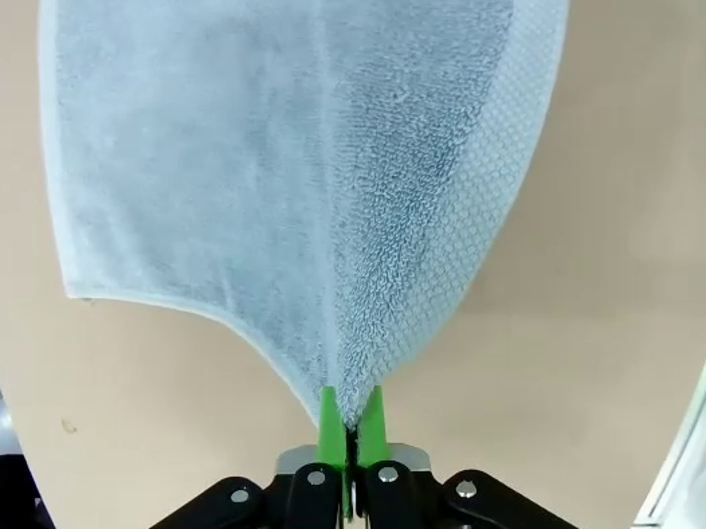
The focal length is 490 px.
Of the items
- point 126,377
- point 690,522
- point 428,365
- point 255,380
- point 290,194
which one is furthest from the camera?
point 690,522

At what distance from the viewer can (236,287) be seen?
287 millimetres

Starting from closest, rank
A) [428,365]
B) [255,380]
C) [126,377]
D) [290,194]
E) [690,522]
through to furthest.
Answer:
[290,194] → [428,365] → [255,380] → [126,377] → [690,522]

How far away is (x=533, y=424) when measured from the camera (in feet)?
0.934

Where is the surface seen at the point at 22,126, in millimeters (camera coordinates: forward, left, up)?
(297, 248, 107)

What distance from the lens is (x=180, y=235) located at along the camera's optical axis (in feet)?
0.949

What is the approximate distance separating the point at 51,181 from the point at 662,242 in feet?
1.294

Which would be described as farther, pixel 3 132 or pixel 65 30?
pixel 3 132

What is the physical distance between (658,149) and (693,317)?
0.104 metres

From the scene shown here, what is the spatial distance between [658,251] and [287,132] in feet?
0.703

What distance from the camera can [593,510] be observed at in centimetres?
29.6

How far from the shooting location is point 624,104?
21.7cm

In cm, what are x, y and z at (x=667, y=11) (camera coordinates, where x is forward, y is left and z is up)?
(19.5, -16.6, 13.7)

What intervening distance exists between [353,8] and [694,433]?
49.8 cm

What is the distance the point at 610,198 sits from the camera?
23.4 cm

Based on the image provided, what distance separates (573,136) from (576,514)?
10.45 inches

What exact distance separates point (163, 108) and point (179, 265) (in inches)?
3.88

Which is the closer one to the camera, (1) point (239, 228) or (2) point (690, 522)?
(1) point (239, 228)

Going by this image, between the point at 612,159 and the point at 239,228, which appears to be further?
the point at 239,228

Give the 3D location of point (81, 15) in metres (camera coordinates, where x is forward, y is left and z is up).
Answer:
(0.254, 0.176, 0.165)

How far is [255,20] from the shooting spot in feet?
0.765

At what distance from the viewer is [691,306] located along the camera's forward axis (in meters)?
0.240

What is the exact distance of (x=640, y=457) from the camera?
0.276 metres
